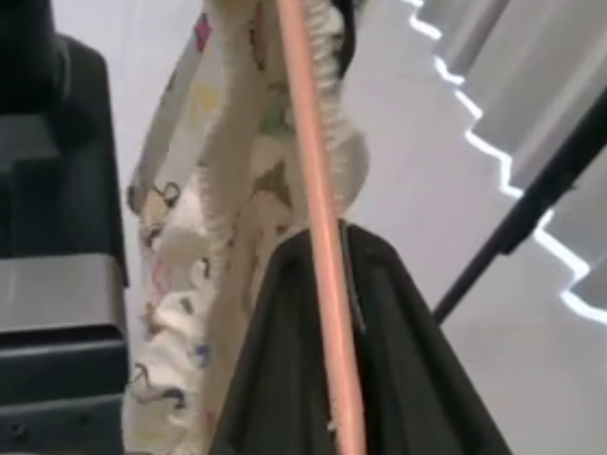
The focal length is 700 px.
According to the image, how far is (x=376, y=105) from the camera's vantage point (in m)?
1.79

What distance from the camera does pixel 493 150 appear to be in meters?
1.76

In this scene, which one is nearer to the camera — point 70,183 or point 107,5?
point 70,183

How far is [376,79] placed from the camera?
186.8 centimetres

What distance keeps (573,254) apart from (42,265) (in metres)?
1.40

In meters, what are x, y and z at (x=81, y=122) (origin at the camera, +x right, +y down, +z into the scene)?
(-0.146, -0.068, 0.454)

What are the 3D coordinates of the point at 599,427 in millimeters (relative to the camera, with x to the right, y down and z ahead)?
(573, 392, 1368)

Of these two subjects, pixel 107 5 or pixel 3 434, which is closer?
pixel 3 434

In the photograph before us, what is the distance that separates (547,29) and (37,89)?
1.33 metres

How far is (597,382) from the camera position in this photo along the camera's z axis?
1.44 metres

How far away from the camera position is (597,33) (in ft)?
4.88

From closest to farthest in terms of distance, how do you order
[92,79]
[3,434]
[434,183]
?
[3,434], [92,79], [434,183]

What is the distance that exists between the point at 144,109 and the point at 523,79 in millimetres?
846

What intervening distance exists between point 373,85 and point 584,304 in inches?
29.39

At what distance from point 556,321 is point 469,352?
240 mm

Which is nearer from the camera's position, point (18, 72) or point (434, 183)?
point (18, 72)

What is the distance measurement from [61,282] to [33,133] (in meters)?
0.11

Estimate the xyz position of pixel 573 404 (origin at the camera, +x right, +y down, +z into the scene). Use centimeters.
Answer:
(52.9, 35.0, 138.8)

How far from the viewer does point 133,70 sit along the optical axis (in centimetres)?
160.2

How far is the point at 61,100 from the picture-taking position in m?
0.45

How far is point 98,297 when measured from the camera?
38.8 cm

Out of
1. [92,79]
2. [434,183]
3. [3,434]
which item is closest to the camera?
[3,434]

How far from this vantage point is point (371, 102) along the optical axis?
1.80m
